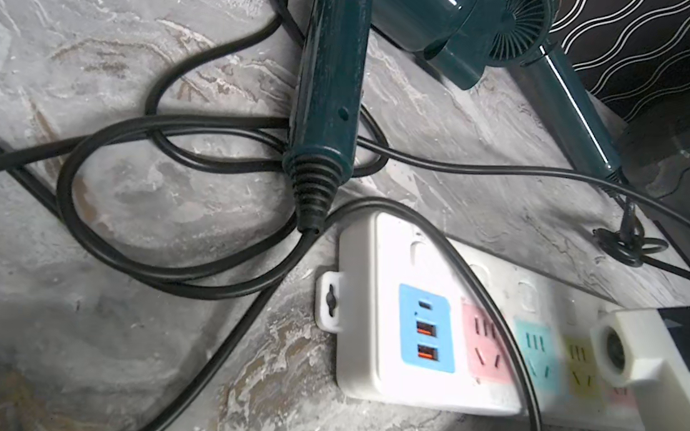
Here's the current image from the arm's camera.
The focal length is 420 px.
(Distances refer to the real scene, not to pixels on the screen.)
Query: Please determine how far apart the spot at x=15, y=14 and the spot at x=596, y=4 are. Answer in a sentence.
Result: The spot at x=15, y=14 and the spot at x=596, y=4 sit about 21.1 inches from each other.
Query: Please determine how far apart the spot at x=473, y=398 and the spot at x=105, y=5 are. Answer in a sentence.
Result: The spot at x=473, y=398 and the spot at x=105, y=5 sit about 9.3 inches from each other.
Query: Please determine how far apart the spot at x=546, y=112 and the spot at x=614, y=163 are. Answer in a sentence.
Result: The spot at x=546, y=112 and the spot at x=614, y=163 sit about 2.8 inches from each other.
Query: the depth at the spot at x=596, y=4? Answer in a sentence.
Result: The photo places the spot at x=596, y=4 at a depth of 19.6 inches.
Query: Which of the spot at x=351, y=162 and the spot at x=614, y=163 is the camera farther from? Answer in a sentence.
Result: Of the two, the spot at x=351, y=162 and the spot at x=614, y=163, the farther is the spot at x=614, y=163.
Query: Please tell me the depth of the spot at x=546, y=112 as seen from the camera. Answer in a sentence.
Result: The camera sees the spot at x=546, y=112 at a depth of 16.0 inches.
